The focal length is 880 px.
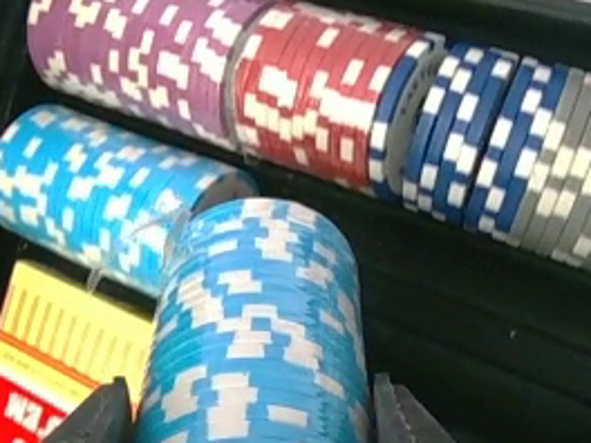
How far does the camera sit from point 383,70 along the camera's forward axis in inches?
7.64

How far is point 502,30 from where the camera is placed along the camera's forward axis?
7.91 inches

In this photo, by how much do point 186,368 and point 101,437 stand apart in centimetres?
2.1

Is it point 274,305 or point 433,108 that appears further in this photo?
point 433,108

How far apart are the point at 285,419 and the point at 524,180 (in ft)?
0.269

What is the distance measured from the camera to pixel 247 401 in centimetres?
12.5

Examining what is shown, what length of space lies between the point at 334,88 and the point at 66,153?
0.080m

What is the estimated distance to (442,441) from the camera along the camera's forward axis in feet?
0.363

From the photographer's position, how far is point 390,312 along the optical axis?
222 mm

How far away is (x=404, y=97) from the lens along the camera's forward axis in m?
0.192

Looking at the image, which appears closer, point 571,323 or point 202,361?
point 202,361

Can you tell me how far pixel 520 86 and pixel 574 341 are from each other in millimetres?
62

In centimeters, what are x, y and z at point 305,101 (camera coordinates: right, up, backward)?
(0.2, 2.7, -20.1)

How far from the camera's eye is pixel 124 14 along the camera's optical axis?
22.8 cm

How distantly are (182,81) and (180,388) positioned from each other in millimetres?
107

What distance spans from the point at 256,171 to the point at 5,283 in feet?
0.288

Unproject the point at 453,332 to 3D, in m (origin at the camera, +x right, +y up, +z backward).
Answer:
(0.039, -0.027, -0.214)

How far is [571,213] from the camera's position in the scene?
0.175 m

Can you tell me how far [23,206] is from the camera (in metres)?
0.241

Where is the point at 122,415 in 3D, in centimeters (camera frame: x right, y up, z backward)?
(-2.6, -2.9, -13.1)

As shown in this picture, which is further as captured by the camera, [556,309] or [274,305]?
[556,309]
